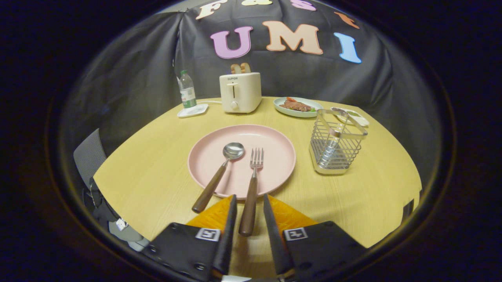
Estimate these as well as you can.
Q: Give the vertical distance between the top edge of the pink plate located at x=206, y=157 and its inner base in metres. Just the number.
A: 0.026
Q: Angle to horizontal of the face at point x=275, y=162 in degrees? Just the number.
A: 9
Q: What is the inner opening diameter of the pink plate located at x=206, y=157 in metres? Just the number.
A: 0.203
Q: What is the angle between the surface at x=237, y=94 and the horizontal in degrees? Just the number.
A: 86
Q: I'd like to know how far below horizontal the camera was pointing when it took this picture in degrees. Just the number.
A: 38
